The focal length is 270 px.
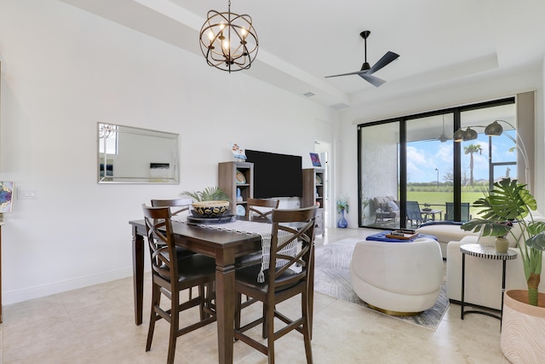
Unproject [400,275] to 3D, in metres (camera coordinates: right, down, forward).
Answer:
(1.08, 0.79, 2.24)

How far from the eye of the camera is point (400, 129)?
20.7 ft

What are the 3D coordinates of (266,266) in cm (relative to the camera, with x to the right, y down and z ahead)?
(-4, 48, 151)

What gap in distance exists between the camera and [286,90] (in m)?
5.68

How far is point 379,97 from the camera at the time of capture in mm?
6199

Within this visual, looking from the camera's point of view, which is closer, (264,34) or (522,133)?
(264,34)

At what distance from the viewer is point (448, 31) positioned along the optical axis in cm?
386

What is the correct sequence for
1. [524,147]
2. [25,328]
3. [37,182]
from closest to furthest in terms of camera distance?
1. [25,328]
2. [37,182]
3. [524,147]

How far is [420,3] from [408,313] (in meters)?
3.50

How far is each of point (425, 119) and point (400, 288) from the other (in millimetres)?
4978

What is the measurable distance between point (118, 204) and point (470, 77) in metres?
6.27

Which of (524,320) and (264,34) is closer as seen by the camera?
(524,320)

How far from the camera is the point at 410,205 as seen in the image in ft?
20.2

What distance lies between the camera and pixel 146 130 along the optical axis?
3525mm

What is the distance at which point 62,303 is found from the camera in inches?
103

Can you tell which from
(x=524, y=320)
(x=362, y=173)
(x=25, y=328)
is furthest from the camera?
(x=362, y=173)

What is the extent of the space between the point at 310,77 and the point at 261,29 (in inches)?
72.2

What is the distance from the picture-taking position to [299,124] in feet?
19.8

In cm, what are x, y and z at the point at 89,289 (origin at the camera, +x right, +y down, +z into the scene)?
(-203, 119, 296)

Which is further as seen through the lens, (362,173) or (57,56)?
(362,173)

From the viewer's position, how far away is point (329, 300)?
2674 millimetres

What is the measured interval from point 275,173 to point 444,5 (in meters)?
3.47

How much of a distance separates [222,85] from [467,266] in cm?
409
